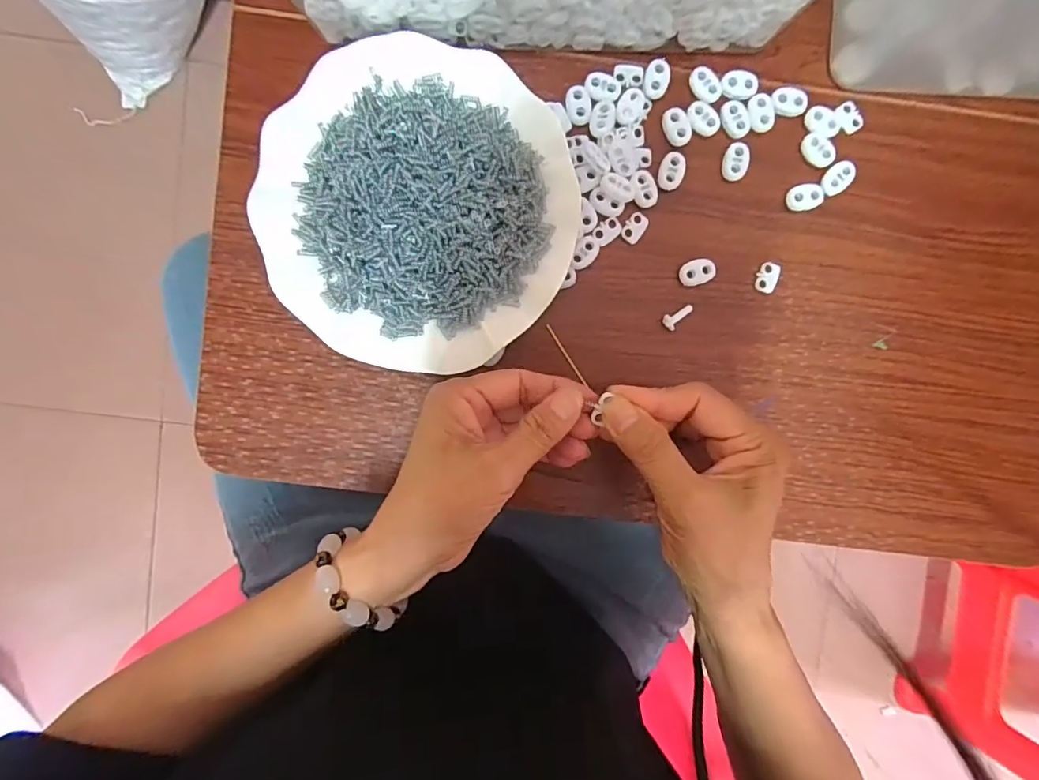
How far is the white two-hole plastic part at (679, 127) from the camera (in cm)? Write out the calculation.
Edge pixels: (677, 107), (677, 147)
Actual size ~ 2.5 cm
Apparent size = 147 - 107 = 40 px
Focal length ~ 490 px
Distance from the camera = focal length * actual size / apparent size = 490 * 2.5 / 40 = 30.6 cm
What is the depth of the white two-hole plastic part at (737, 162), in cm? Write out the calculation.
Edge pixels: (736, 141), (736, 181)
Actual size ~ 2.5 cm
Apparent size = 181 - 141 = 40 px
Distance from the camera = focal length * actual size / apparent size = 490 * 2.5 / 40 = 30.6 cm
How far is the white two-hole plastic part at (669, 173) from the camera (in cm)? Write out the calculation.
Edge pixels: (676, 151), (666, 191)
Actual size ~ 2.6 cm
Apparent size = sqrt((676 - 666)**2 + (191 - 151)**2) = 41 px
Distance from the camera = focal length * actual size / apparent size = 490 * 2.6 / 41 = 31.1 cm
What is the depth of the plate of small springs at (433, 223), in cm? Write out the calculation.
Edge pixels: (412, 32), (412, 372)
Actual size ~ 20.5 cm
Apparent size = 372 - 32 = 340 px
Distance from the camera = focal length * actual size / apparent size = 490 * 20.5 / 340 = 29.5 cm
